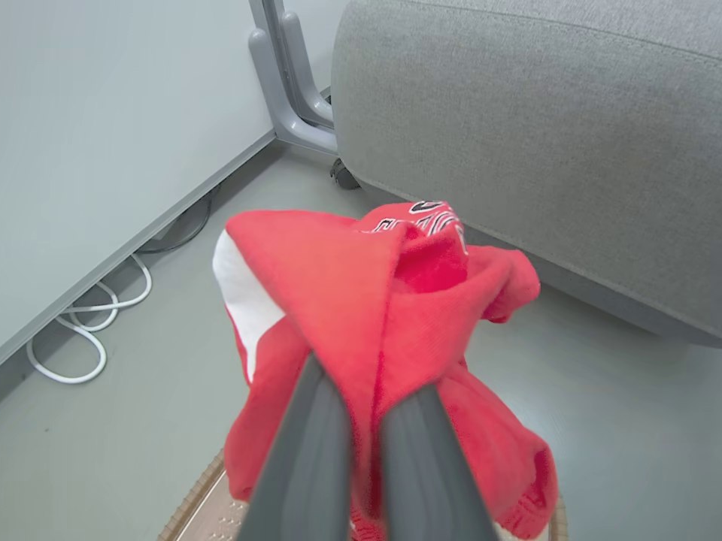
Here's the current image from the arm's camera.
Euclidean the seat located at x=607, y=149–the spot at x=389, y=184:
25 centimetres.
the spot at x=134, y=75 distance to camera:
45 centimetres.
the spot at x=226, y=182 ↔ the spot at x=134, y=75 distance:
28 centimetres.
Distance (the spot at x=682, y=152, the spot at x=692, y=282):
12 centimetres.
the spot at x=114, y=486 depth from viewpoint:
42 centimetres.
